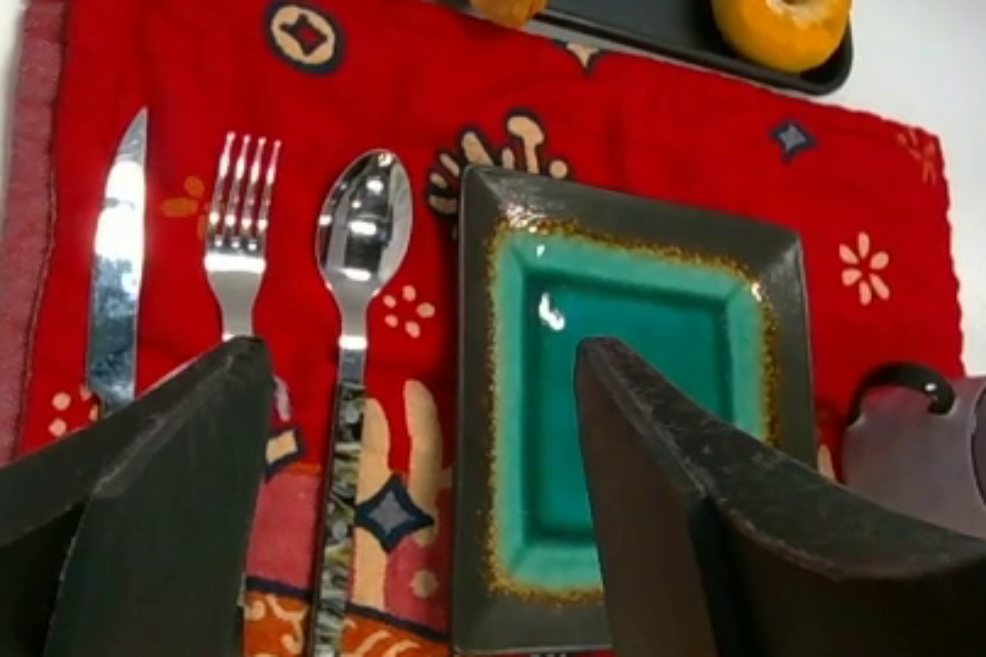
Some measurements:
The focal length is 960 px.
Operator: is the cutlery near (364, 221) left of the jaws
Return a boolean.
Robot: True
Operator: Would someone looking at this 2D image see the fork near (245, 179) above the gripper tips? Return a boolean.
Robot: True.
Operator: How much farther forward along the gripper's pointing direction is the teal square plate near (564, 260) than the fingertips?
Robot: 19.6cm.
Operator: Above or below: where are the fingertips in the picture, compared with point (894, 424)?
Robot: Above.
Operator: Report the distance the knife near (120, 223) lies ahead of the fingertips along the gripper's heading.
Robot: 15.4cm.
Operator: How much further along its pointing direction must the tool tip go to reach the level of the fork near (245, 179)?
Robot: 18.3cm.
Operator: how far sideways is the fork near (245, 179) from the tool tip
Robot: 7.9cm to the left.
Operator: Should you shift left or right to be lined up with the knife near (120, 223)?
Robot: Left.
